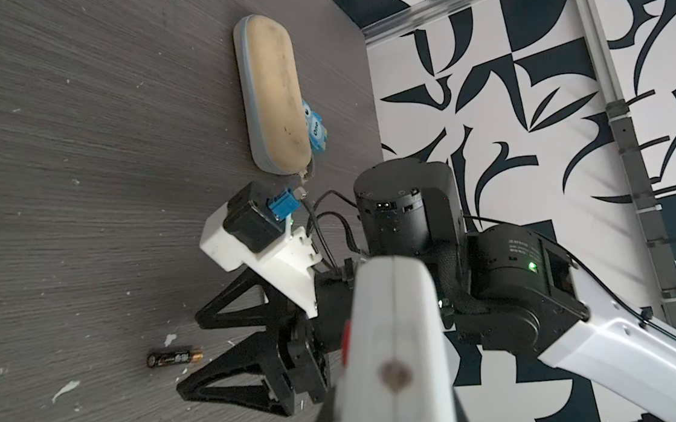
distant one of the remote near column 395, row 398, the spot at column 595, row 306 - The spot at column 595, row 306.
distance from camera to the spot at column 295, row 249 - 29 centimetres.
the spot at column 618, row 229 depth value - 66 centimetres.
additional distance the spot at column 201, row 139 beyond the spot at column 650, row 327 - 14 centimetres.
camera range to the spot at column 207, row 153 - 42 centimetres.
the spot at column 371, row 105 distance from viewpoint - 83 centimetres.
